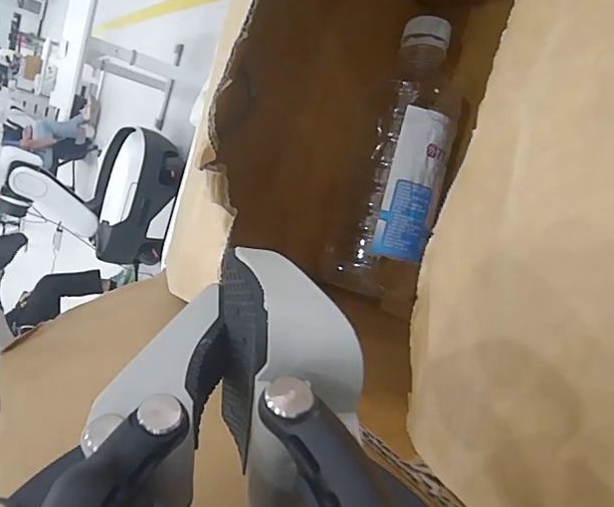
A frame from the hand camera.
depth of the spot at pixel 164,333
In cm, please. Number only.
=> 10.5
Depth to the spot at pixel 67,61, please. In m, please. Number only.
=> 2.063
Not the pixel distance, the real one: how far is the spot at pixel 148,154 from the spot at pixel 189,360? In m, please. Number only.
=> 2.237
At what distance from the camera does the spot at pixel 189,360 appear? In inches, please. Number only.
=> 3.8
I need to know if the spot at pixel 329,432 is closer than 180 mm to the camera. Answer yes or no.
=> yes
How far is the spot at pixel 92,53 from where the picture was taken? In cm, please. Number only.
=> 193.0
